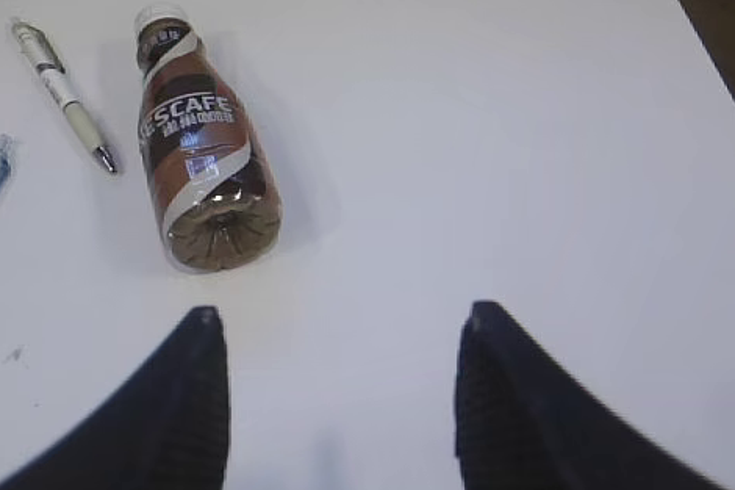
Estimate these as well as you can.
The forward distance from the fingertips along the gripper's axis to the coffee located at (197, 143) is 23.1 centimeters.
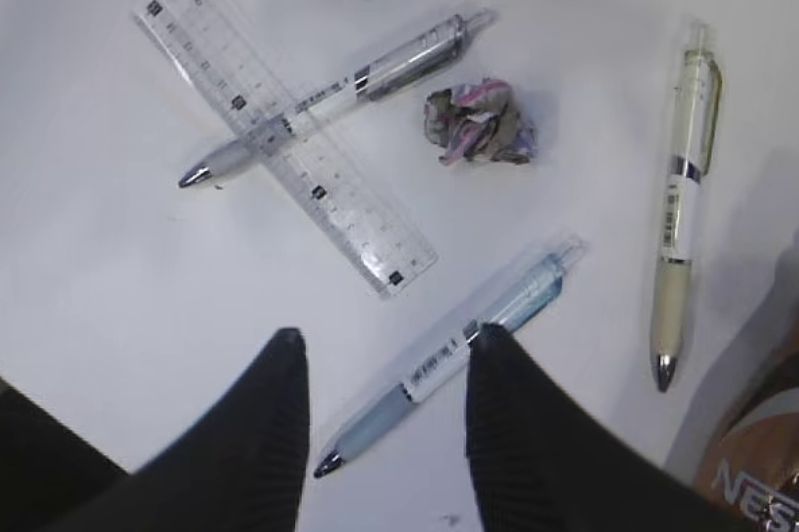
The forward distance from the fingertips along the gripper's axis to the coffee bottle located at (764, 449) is 7.4 centimeters.
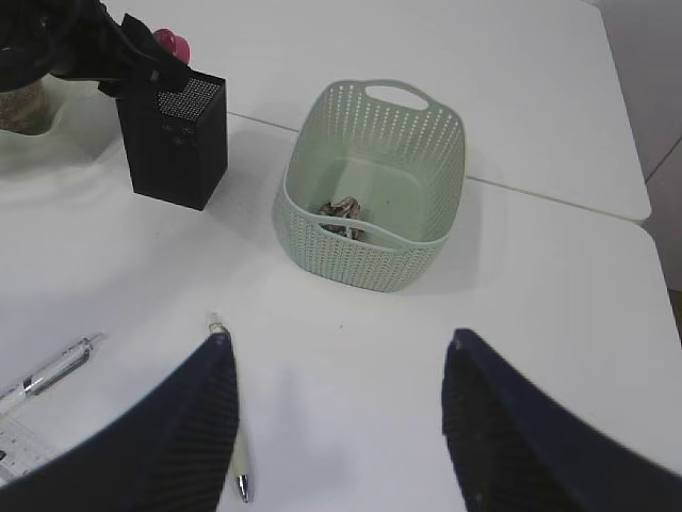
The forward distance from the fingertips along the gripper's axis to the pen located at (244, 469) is 16.5 centimeters.
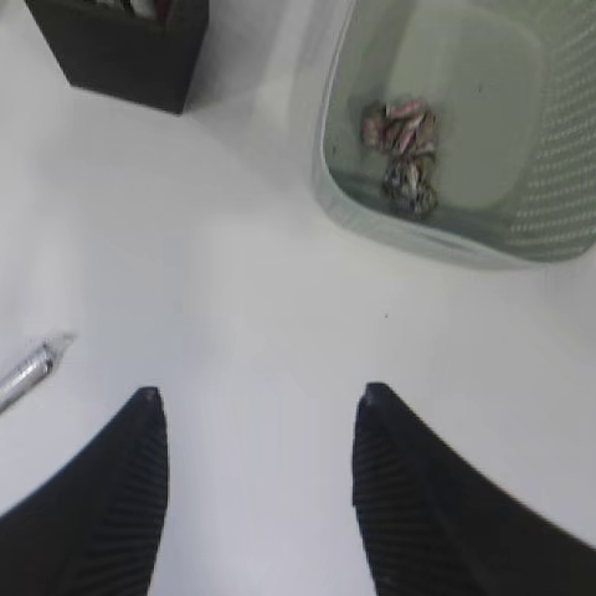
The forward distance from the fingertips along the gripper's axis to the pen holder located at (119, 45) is 23.9 centimeters.
